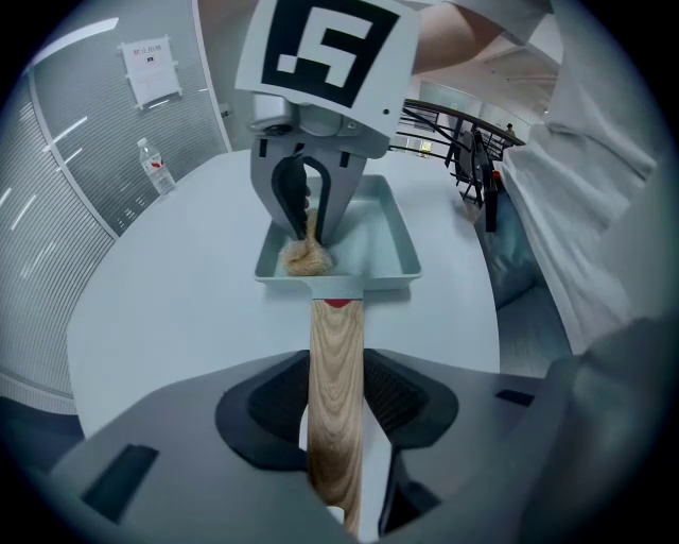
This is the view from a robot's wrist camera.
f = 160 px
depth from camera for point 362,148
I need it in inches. Close to 4.0 inches.
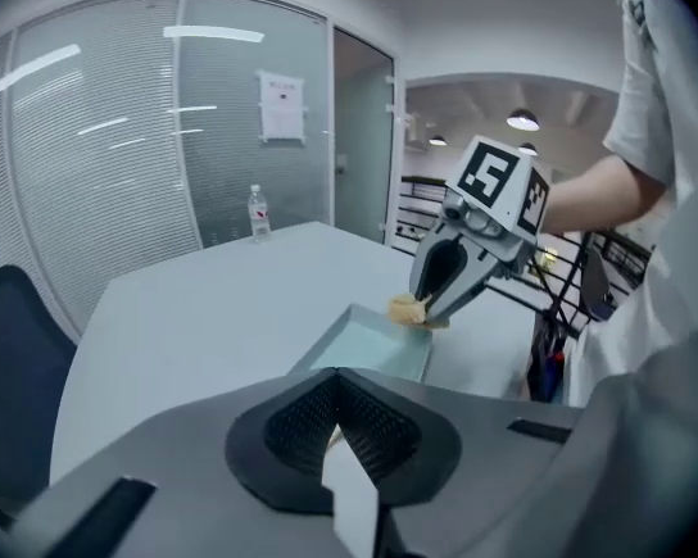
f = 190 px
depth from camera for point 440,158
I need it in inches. Close to 101.2 inches.
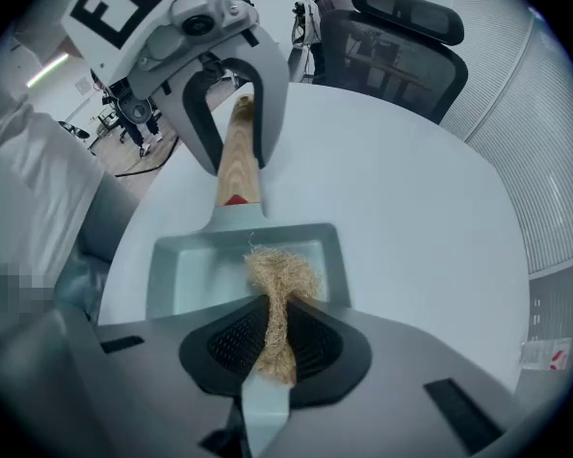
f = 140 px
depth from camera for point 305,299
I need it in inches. Close to 4.0 inches.
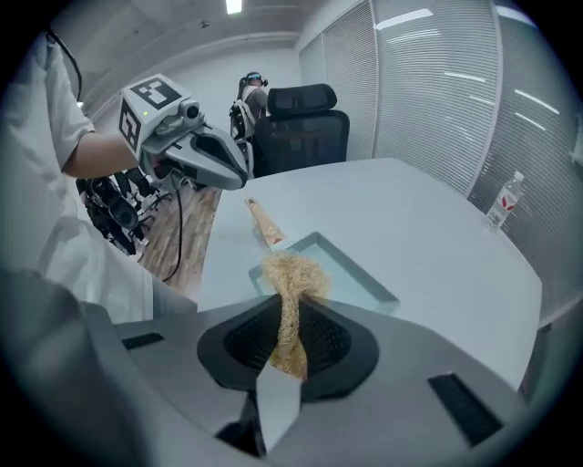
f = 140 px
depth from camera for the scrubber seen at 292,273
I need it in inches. Close to 4.5 inches.
